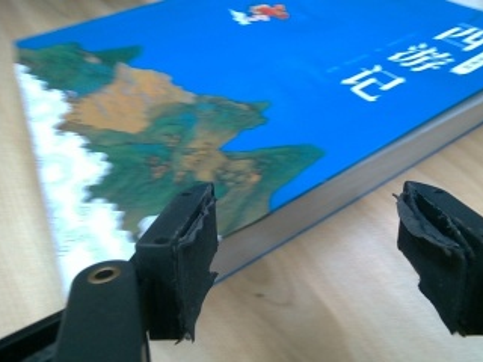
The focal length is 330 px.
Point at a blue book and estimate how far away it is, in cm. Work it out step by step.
Position in the image: (281, 101)
Endpoints: (33, 144), (473, 127)
Apparent size = sqrt((473 - 33)**2 + (144 - 127)**2) = 440 px
Real size ~ 21.6 cm
Depth = focal length * real size / apparent size = 330 * 21.6 / 440 = 16.2 cm
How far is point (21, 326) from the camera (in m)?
0.125
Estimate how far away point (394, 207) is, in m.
0.162
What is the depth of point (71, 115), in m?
0.145
